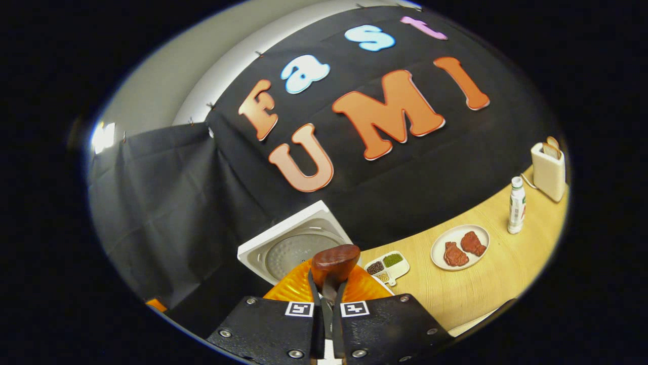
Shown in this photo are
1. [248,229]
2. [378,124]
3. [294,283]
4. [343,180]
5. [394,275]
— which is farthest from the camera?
[248,229]

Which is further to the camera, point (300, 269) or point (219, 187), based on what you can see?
point (219, 187)

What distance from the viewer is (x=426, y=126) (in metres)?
0.461

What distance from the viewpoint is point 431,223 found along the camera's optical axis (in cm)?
58.9

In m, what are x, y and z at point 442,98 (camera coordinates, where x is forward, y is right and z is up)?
(0.389, 0.420, 0.359)

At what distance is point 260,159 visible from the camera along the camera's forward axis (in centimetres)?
77.5

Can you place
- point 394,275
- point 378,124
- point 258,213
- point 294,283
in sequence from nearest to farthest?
point 294,283 < point 394,275 < point 378,124 < point 258,213

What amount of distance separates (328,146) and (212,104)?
93.2 centimetres

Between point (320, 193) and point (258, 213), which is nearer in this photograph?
point (320, 193)

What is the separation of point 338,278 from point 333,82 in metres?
0.667

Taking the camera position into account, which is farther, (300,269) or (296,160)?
(296,160)

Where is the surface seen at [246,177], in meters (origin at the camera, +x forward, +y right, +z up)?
(0.848, -0.469, 0.052)

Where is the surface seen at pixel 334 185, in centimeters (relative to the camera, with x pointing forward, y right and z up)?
(68.2, 3.1, 0.1)

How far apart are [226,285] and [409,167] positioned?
0.927m

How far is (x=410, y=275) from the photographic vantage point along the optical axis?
0.376m

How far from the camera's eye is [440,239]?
0.416 meters

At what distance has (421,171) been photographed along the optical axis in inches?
20.87

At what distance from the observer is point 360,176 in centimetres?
62.7

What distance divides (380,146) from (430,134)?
20.0 centimetres

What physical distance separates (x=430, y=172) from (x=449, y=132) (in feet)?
0.632

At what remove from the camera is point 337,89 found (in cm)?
51.5

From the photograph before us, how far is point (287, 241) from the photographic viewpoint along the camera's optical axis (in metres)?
0.255

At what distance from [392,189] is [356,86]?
0.475m
